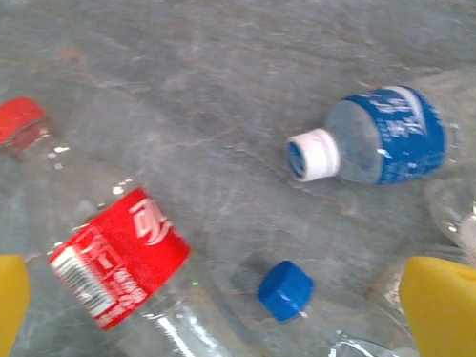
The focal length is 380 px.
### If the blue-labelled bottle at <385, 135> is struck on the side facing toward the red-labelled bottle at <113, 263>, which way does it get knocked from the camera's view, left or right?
Right

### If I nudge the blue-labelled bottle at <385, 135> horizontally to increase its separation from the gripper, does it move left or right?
Right

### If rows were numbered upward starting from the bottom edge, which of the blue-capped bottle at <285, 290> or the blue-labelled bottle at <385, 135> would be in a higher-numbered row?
The blue-labelled bottle

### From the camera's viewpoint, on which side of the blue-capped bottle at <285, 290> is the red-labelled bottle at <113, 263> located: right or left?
Left

